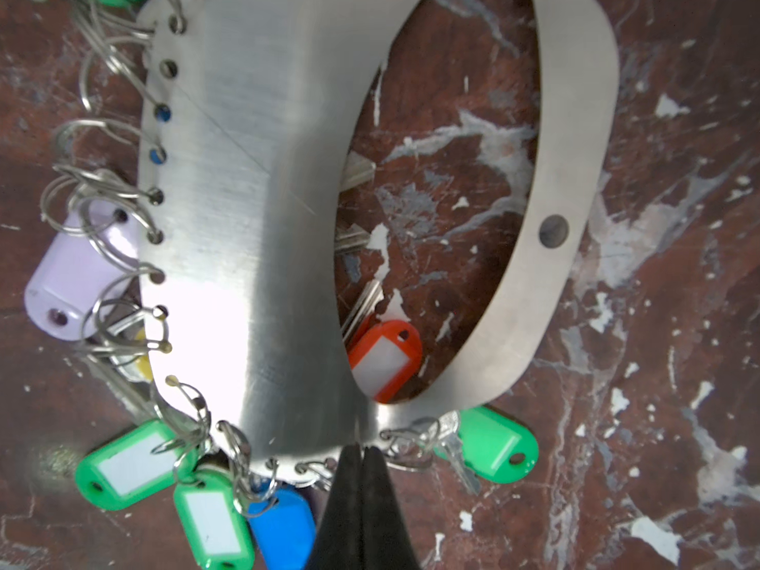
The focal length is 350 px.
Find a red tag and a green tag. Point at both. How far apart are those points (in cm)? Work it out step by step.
Red tag: pixel (385, 354), depth ≈ 11.2 cm
Green tag: pixel (217, 530), depth ≈ 12.4 cm
Difference across the image ≈ 8.5 cm
Depth difference = 12.4 - 11.2 = 1.2 cm
Straight-line distance = √(difference across the image² + depth difference²) = √(8.5² + 1.2²) = 8.6 cm
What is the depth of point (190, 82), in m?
0.084
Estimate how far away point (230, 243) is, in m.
0.092
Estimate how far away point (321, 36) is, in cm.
8.5
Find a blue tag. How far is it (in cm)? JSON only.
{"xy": [282, 528], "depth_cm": 12.3}
